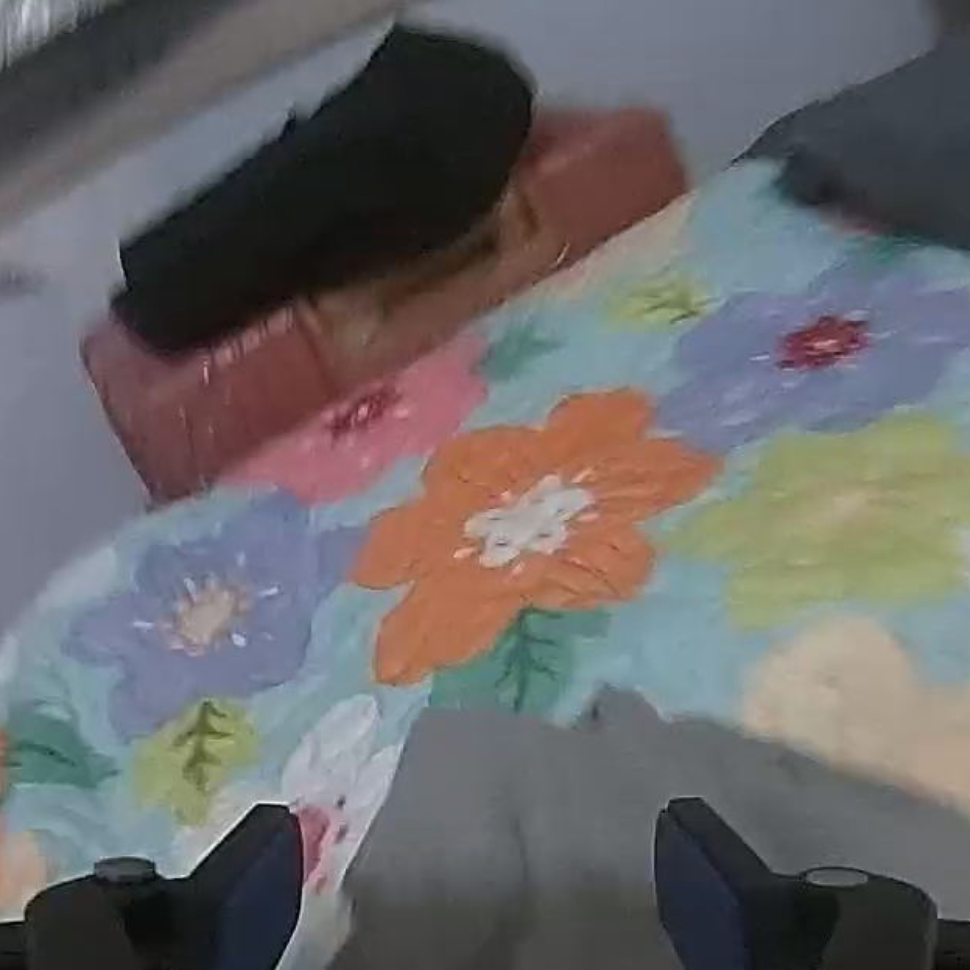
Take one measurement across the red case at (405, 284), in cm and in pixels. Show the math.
Actual size ≈ 40.4 cm
Edge pixels: (111, 424), (678, 156)
Size in pixels = √((678 - 111)² + (424 - 156)²) = 627 px
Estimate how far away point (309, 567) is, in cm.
48.9
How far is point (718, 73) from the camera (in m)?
1.14
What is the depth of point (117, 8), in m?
0.86
